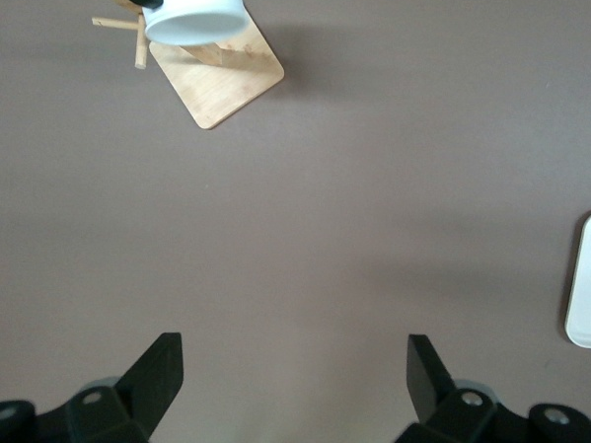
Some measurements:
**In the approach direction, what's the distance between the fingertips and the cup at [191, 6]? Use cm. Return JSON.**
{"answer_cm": 14.2}

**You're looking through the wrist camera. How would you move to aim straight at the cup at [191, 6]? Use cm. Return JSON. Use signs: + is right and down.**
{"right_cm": -8.6, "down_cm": -20.5}

